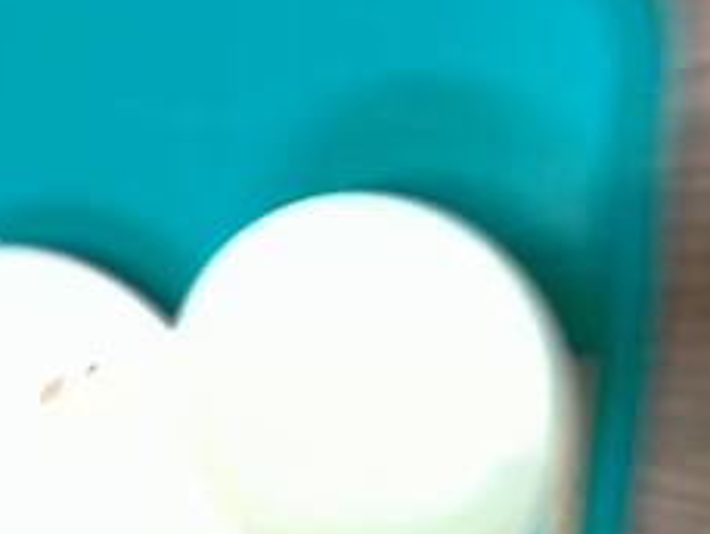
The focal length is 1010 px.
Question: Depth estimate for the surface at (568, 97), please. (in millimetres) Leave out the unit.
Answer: 301

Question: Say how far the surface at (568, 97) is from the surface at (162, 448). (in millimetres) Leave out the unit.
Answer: 188

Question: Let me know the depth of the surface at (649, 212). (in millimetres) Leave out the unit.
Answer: 296

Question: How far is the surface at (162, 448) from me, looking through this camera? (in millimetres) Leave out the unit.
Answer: 366

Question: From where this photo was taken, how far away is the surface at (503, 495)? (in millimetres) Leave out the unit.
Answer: 273

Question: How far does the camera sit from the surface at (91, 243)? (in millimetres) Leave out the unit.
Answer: 378

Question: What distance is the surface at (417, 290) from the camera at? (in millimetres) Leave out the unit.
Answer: 274

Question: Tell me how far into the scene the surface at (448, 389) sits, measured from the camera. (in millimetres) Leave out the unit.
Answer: 276

